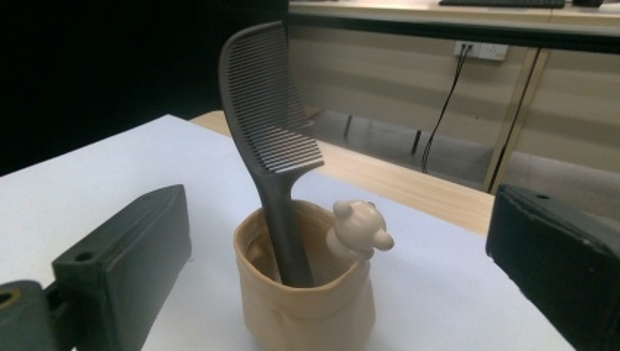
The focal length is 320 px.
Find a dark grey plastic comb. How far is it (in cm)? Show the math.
Pixel: (261, 101)
Edge pixels: (248, 166), (317, 146)
Apparent span = sqrt((317 - 248)**2 + (166 - 146)**2) = 72 px
True span ~ 4.5 cm
Distance from the camera = focal length * true span / apparent span = 320 * 4.5 / 72 = 20.0 cm
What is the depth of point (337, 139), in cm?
193.9
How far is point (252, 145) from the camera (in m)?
0.199
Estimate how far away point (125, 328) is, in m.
0.061
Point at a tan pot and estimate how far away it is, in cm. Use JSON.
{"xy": [318, 318], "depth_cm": 15.5}
